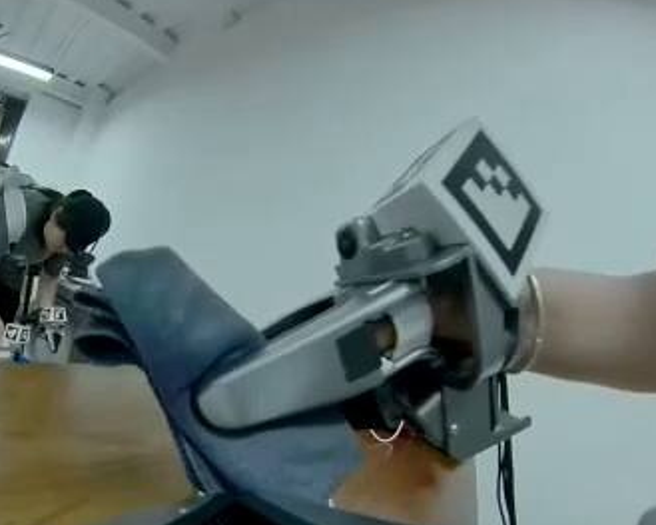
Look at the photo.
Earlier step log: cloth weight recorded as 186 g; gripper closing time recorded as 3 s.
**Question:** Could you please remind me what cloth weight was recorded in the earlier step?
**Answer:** 186 g

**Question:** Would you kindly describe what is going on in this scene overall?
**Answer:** A hand-held gripper with a black-and-white marker on it is at a blue-grey cloth above a wooden surface, with someone's arm reaching in from the right. In the background on the left, a person in a dark cap is leaning over. The room has pale walls and a light on the ceiling.

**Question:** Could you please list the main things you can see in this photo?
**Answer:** Gripper, blue-grey cloth, wooden table, people, ceiling light

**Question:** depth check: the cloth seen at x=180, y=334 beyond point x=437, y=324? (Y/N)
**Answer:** N.

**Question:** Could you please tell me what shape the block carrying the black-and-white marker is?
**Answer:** Roughly a cube

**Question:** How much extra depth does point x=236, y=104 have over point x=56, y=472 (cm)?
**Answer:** By about 151.1 cm.

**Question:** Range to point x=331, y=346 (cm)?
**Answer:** 11.5 cm.

